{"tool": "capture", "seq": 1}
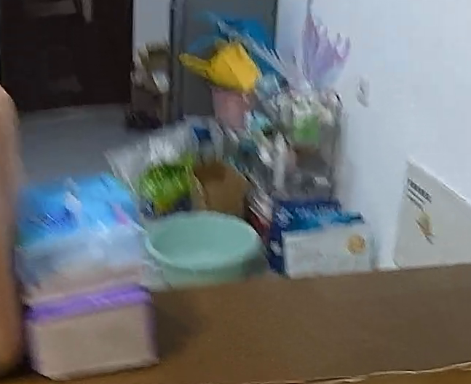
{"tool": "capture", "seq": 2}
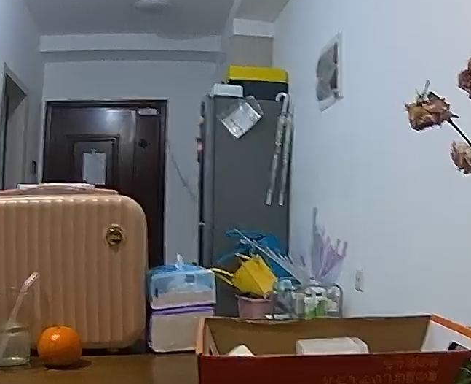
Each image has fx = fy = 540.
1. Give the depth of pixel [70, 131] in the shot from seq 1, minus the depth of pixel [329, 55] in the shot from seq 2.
129 cm.
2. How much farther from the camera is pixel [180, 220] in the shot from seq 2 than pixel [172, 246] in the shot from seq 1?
309 cm.
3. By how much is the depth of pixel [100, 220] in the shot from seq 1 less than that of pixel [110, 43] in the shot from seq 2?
443 cm.
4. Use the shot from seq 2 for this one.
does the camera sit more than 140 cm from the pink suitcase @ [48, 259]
No.
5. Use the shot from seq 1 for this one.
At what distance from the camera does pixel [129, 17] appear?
Approximately 434 cm.
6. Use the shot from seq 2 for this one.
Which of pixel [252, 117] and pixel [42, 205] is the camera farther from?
Pixel [252, 117].
